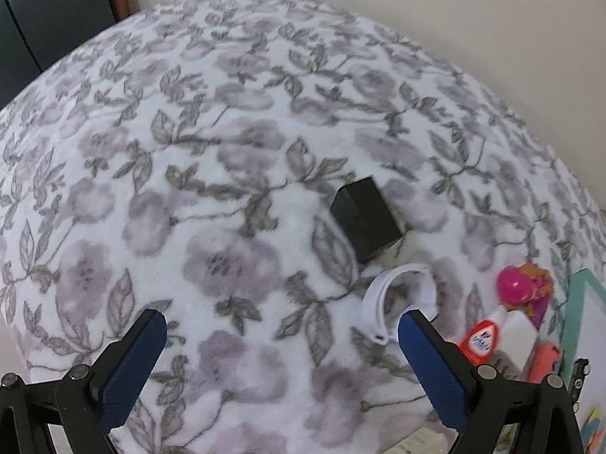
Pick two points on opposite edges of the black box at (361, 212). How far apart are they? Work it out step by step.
True span ~ 5.2 cm
Opposite edges: (346, 184), (382, 250)
Span in pixels = sqrt((382 - 346)**2 + (250 - 184)**2) = 75 px
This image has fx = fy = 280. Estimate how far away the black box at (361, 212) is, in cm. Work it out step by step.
Depth = focal length * true span / span in pixels = 280 * 5.2 / 75 = 19.4 cm
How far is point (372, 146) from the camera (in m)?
0.259
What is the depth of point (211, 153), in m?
0.250
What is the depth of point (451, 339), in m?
0.187
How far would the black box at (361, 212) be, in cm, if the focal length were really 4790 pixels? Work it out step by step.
Depth = focal length * true span / span in pixels = 4790 * 5.2 / 75 = 332.1 cm
